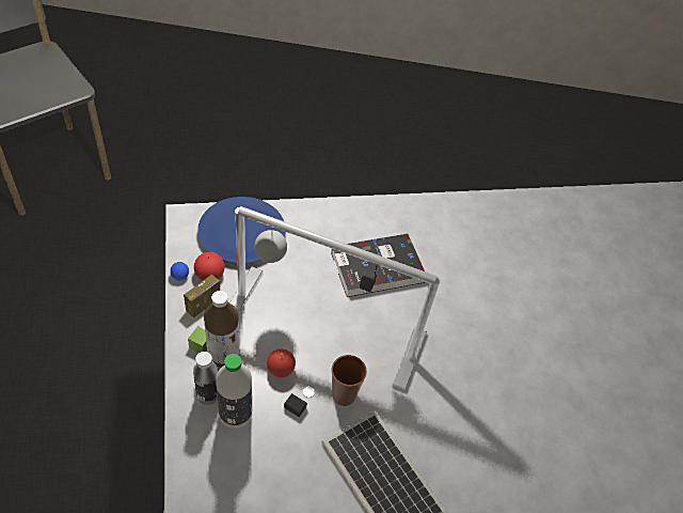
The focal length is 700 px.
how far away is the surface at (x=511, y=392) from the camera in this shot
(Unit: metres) 1.51
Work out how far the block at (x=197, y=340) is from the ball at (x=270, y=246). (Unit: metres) 0.27
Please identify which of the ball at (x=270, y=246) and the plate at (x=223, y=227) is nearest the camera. ball
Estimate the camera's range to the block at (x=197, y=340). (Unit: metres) 1.48
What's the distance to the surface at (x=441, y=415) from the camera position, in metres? 1.46
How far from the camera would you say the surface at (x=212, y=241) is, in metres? 1.68
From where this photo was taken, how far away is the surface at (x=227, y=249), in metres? 1.68
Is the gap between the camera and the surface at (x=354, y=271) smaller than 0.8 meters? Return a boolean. false
